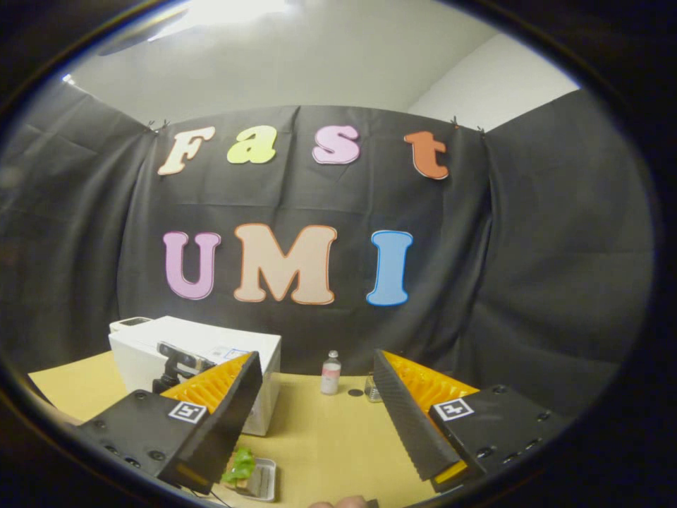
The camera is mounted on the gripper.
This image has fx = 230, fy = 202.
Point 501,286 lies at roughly 711 mm from the camera.
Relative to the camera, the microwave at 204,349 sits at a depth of 424 mm.
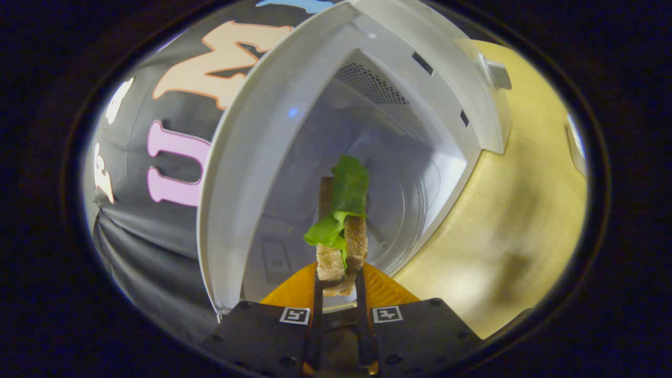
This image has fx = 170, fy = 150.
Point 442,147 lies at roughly 161 mm from the camera.
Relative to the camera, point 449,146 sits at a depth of 145 mm.
